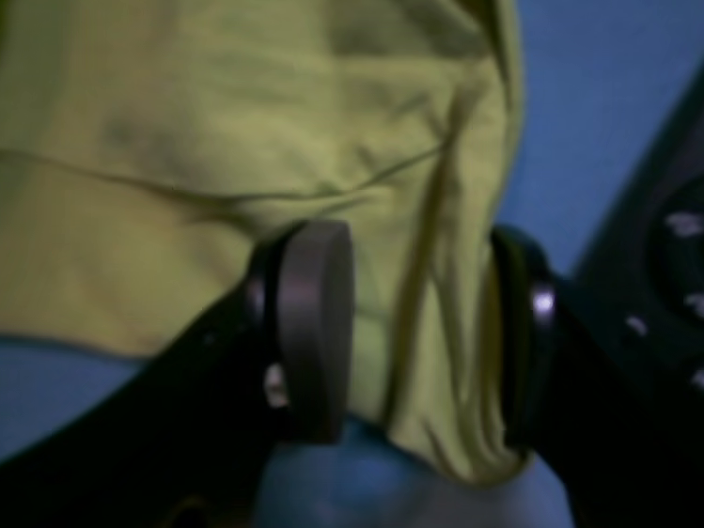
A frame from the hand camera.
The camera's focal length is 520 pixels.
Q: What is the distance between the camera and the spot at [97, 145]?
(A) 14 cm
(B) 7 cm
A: (A) 14 cm
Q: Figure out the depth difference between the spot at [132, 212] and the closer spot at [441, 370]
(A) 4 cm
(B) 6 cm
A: (A) 4 cm
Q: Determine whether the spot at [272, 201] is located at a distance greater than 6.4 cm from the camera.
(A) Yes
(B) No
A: (A) Yes
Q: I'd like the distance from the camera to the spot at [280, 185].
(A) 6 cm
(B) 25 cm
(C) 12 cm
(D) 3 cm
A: (C) 12 cm
